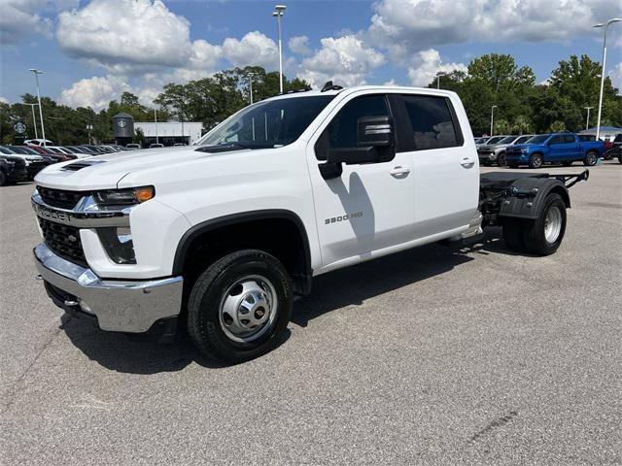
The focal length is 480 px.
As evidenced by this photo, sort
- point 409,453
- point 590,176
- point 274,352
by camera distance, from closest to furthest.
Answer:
1. point 409,453
2. point 274,352
3. point 590,176

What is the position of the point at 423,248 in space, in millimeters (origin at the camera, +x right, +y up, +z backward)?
(1670, -224, -7133)

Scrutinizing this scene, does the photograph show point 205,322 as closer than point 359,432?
No

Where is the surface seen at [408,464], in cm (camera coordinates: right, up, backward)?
(50, -119, -246)

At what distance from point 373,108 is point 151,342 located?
2.74 m

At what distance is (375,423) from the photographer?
9.23 ft

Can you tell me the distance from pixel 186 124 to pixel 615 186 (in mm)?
68574

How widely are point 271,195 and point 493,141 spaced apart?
29.3 meters

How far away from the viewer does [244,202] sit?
10.8ft

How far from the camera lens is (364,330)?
4.12 metres

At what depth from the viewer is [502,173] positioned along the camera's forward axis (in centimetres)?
725

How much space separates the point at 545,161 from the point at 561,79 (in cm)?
6504

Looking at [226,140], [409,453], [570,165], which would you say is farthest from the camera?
[570,165]

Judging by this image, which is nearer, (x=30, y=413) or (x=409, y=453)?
(x=409, y=453)

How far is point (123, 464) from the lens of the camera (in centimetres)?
252

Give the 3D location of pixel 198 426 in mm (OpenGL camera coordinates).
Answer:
(-664, -1147, -2836)

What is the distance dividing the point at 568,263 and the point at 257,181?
464 cm

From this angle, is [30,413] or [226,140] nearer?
[30,413]

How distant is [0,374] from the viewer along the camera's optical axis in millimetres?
3502

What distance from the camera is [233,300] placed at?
3.42 meters

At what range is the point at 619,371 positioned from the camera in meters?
3.35

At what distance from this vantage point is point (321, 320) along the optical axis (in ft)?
14.4

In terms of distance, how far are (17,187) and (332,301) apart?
19.9 m
